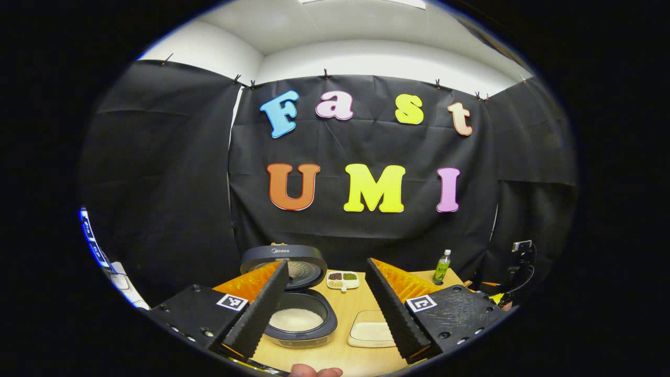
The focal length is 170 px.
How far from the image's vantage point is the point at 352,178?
88.0 centimetres

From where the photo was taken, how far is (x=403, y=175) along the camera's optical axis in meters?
0.86

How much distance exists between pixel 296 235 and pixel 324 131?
682 mm

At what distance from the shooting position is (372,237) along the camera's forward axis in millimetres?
873

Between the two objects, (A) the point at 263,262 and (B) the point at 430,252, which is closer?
(A) the point at 263,262

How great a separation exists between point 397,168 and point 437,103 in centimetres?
59.6

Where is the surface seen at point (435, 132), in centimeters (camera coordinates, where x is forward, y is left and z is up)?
(79.7, -59.2, 39.4)

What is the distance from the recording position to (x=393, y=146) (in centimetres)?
84.0

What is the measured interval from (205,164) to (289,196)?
21.18 inches

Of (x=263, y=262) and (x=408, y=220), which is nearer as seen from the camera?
(x=263, y=262)

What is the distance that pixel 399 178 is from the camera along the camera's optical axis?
86.4cm

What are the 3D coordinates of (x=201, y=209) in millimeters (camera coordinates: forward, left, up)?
(692, 722, -113)

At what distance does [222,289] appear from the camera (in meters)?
0.07

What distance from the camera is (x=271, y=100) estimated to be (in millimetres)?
861

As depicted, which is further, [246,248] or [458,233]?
[246,248]

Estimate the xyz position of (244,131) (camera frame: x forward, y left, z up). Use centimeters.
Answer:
(88.6, 57.1, 43.2)

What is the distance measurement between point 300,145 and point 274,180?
270 mm

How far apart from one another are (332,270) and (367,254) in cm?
24.9

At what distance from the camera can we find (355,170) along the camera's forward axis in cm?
87.7

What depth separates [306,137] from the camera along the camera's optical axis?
87.8cm

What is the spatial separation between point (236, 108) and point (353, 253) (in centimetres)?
129.3
